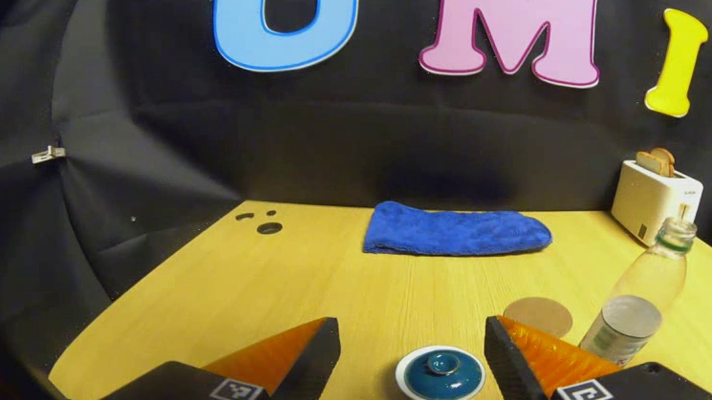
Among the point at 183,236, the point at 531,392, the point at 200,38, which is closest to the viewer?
the point at 531,392

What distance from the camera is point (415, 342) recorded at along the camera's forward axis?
318 millimetres

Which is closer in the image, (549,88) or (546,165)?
(549,88)

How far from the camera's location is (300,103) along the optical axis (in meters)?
0.556

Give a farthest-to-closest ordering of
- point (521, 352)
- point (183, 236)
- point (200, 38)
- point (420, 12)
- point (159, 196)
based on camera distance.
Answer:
point (183, 236), point (159, 196), point (200, 38), point (420, 12), point (521, 352)

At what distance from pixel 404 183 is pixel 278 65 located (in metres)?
0.366

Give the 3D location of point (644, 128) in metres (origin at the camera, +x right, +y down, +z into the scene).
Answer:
(0.606, -0.169, 0.416)

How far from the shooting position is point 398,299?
1.323ft

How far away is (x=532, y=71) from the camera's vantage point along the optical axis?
1.396 ft

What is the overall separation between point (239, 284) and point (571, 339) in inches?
18.39

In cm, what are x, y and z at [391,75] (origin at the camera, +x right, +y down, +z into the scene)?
(5.6, -24.8, 49.6)

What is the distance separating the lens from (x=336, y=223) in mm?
645

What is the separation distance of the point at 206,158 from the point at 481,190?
62.9 centimetres

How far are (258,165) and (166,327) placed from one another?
0.444 m

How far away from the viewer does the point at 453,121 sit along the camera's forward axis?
1.709 feet

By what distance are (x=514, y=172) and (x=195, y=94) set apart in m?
0.702

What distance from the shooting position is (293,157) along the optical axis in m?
0.634

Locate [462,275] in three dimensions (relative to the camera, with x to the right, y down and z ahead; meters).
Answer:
(0.161, 0.136, 0.441)

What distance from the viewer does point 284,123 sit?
1.926ft

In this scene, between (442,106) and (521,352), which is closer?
(521,352)

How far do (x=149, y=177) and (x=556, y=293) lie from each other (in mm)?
886

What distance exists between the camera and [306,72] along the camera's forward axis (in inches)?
20.29
